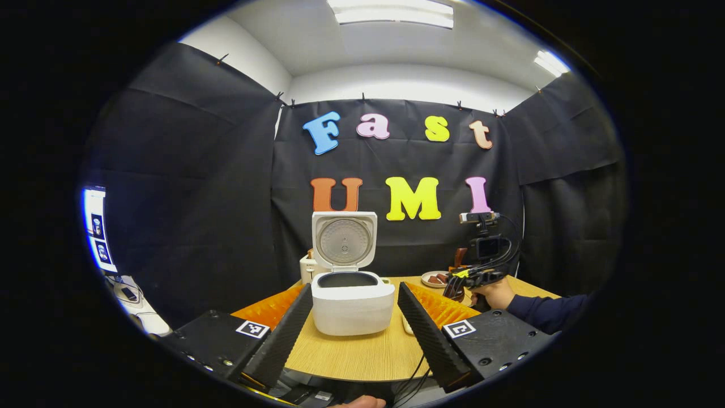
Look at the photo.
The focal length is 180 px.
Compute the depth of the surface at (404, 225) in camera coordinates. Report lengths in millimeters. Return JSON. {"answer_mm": 1081}
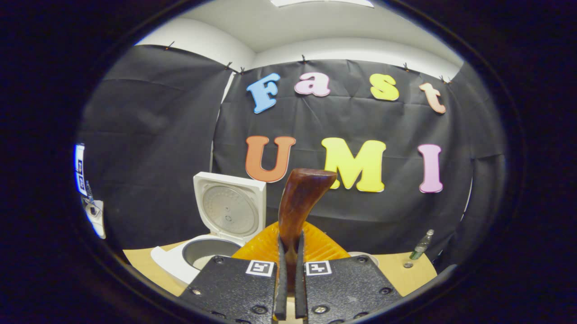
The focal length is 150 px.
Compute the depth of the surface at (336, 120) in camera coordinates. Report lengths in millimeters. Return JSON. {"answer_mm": 752}
